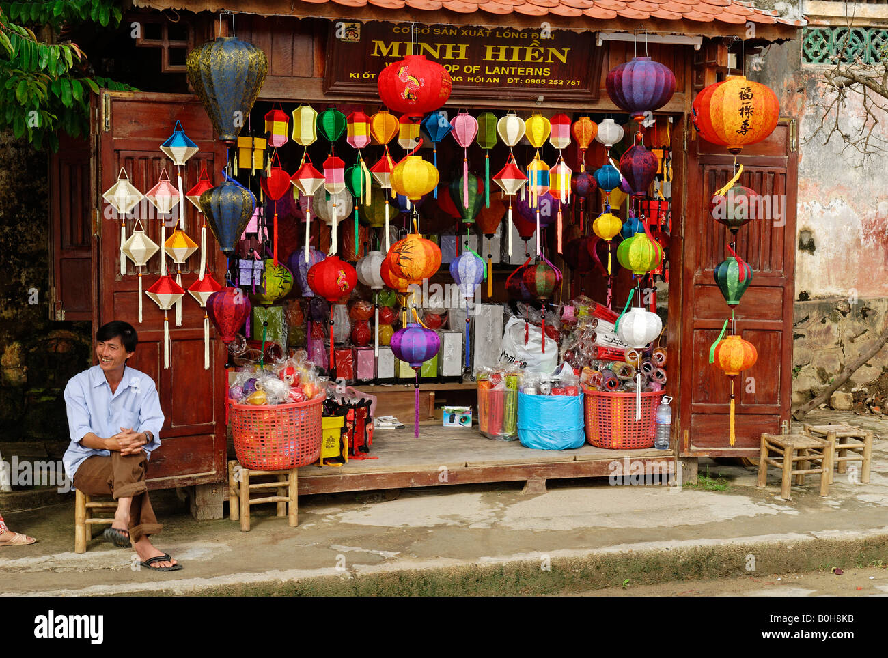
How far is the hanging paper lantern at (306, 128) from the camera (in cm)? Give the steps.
Edges: (305, 104), (303, 146)
Actual size: about 31.7 cm
Size in pixels = sqrt((305 - 303)^2 + (146 - 104)^2) = 42 px
Focal length: about 940 px
Depth = focal length * actual size / size in pixels = 940 * 31.7 / 42 = 709.5 cm
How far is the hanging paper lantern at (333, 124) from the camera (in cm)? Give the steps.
Edges: (331, 107), (331, 142)
Actual size: about 26.5 cm
Size in pixels = 142 - 107 = 35 px
Depth = focal length * actual size / size in pixels = 940 * 26.5 / 35 = 711.7 cm
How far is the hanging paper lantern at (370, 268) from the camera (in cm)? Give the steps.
Edges: (373, 251), (373, 289)
Actual size: about 35.8 cm
Size in pixels = 289 - 251 = 38 px
Depth = focal length * actual size / size in pixels = 940 * 35.8 / 38 = 885.6 cm
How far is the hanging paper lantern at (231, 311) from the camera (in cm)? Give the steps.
Edges: (210, 295), (234, 339)
Actual size: about 33.2 cm
Size in pixels = sqrt((234 - 210)^2 + (339 - 295)^2) = 50 px
Depth = focal length * actual size / size in pixels = 940 * 33.2 / 50 = 624.2 cm
